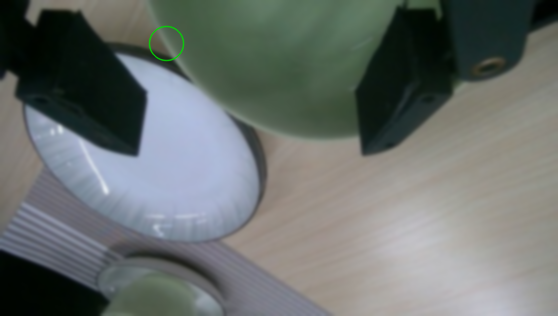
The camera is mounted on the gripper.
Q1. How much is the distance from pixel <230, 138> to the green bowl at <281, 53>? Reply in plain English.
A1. The real-world distance between pixel <230, 138> and the green bowl at <281, 53> is approximately 8.7 centimeters.

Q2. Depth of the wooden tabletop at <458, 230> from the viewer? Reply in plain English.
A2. From the viewpoint of this photo, the wooden tabletop at <458, 230> is 26.3 centimeters away.

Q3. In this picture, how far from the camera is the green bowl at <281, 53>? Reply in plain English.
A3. From where the picture was taken, the green bowl at <281, 53> is about 14.6 centimeters away.

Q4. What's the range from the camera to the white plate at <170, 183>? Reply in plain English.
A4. The camera's distance to the white plate at <170, 183> comes out to 25.9 centimeters.

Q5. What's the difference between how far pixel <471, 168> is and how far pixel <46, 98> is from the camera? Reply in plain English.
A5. The extra depth of pixel <471, 168> over pixel <46, 98> is 15.7 centimeters.

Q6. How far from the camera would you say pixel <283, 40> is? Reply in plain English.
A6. The estimated depth of pixel <283, 40> from the camera is 14.9 centimeters.

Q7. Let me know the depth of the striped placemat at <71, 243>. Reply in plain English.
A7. The camera is separated from the striped placemat at <71, 243> by 38.3 centimeters.

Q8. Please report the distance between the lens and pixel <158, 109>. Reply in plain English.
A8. Pixel <158, 109> is at a depth of 21.3 centimeters.

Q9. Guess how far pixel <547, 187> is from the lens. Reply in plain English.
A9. Looking through the camera, pixel <547, 187> is about 22.0 centimeters away.

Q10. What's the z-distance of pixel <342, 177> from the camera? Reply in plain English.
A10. The image puts pixel <342, 177> at a depth of 24.4 centimeters.

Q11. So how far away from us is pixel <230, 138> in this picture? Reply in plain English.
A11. Relative to the camera, pixel <230, 138> sits at a depth of 21.5 centimeters.

